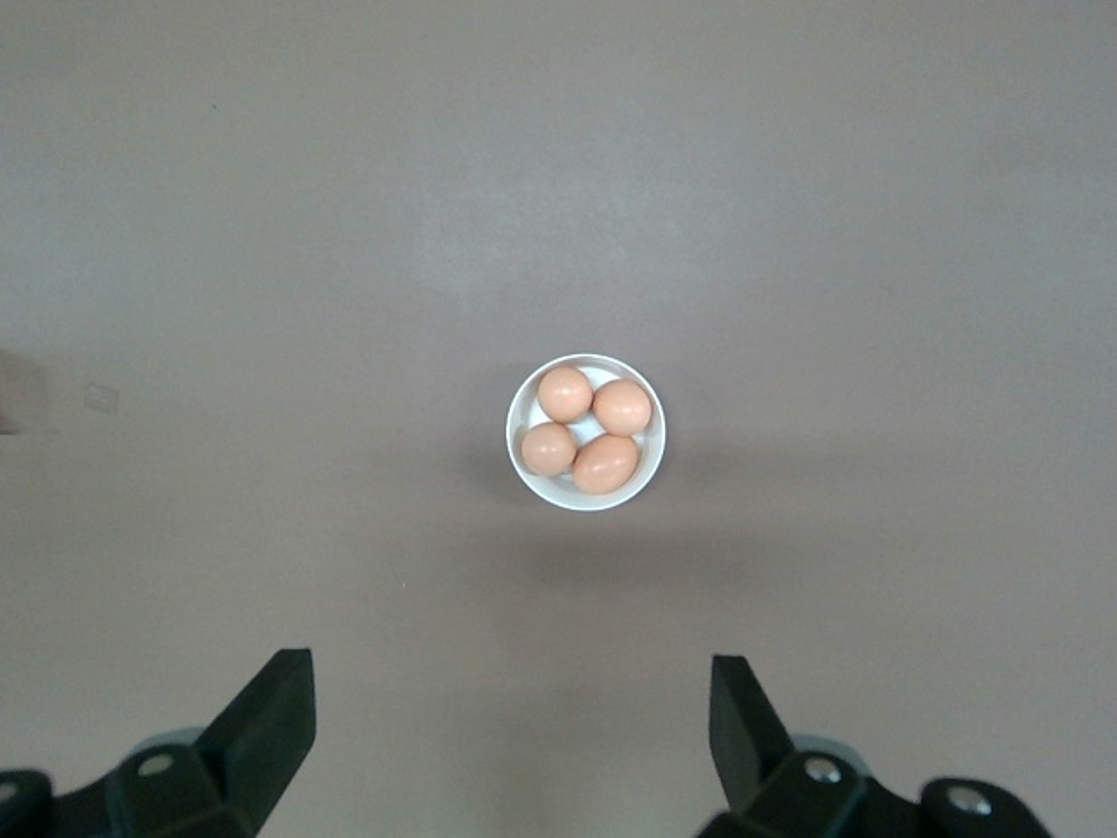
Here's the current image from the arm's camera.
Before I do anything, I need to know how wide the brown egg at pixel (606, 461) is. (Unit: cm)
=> 4.6 cm
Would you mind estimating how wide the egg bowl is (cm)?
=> 12.0 cm
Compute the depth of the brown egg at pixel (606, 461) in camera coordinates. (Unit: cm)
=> 50.5 cm
